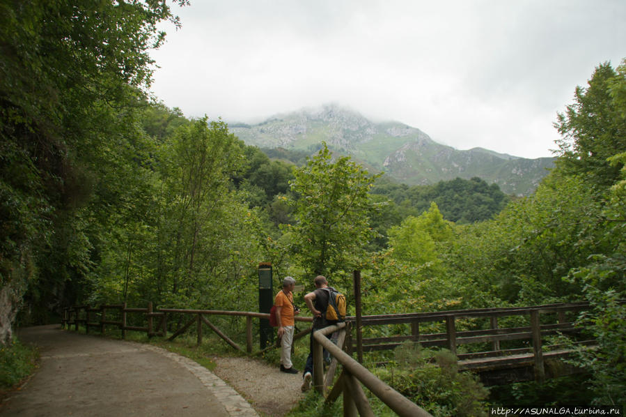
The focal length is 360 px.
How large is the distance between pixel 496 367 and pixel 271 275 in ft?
18.1

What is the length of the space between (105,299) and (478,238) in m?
18.8

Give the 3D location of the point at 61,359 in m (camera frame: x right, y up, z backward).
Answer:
(-6.37, -3.82, -9.24)

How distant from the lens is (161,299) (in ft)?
46.8

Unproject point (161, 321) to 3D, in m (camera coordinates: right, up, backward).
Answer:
(-5.09, -3.79, -12.29)

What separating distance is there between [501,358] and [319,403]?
595 cm

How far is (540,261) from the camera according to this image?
1370 cm

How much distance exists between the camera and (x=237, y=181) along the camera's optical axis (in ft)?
206

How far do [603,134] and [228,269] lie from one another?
77.4 feet

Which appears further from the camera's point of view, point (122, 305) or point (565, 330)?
point (122, 305)

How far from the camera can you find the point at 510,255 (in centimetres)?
1474

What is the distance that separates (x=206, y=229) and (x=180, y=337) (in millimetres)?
4139

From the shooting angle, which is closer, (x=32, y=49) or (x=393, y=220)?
(x=32, y=49)

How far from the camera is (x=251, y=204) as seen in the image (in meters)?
64.3

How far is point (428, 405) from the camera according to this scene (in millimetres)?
5121

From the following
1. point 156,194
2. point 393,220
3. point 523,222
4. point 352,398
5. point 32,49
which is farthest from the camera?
point 393,220

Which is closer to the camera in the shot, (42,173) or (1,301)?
(42,173)

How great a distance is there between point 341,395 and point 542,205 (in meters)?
14.1

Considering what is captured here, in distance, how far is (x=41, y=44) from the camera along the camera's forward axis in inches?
257

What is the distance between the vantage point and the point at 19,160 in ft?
17.5

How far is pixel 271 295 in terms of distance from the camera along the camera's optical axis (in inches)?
332

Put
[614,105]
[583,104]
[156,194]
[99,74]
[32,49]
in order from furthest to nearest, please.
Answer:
[583,104]
[614,105]
[156,194]
[99,74]
[32,49]

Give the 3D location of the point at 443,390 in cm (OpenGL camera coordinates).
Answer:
(193, -267, -538)
